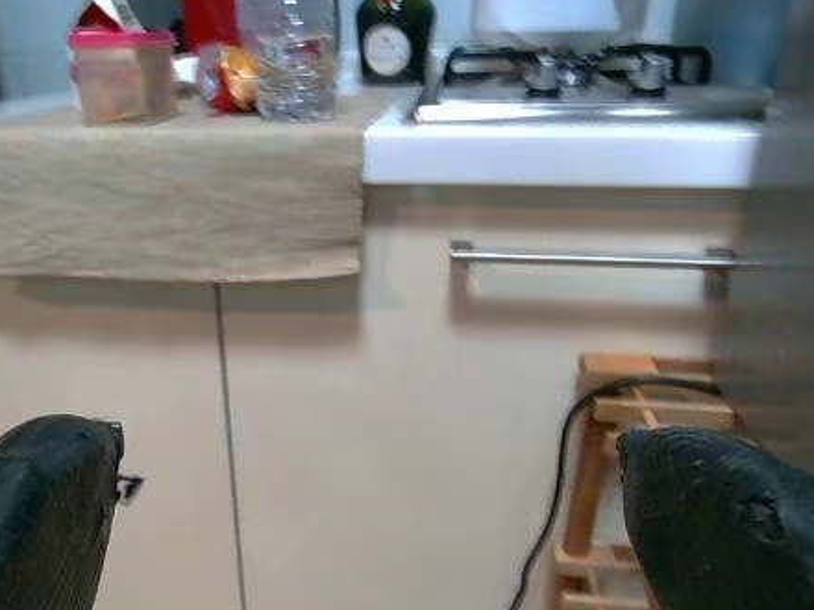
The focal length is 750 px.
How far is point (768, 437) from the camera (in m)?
0.44
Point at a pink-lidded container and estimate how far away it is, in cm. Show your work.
Location: (119, 76)
Opposite edges: (73, 77), (171, 70)
Apparent span = √((171 − 73)² + (77 − 70)²) = 98 px
Physical span ≈ 7.6 cm
Distance from the camera = focal length × physical span / apparent span = 750 × 7.6 / 98 = 58.2 cm
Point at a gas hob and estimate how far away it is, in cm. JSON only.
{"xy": [578, 84], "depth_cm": 58.8}
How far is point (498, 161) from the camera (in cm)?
51.3
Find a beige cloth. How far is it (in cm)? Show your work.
Location: (163, 204)
Opposite edges: (144, 279), (149, 124)
Apparent span = √((149 − 144)² + (279 − 124)²) = 155 px
Physical span ≈ 11.4 cm
Distance from the camera = focal length × physical span / apparent span = 750 × 11.4 / 155 = 55.2 cm
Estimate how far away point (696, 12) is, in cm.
80.3
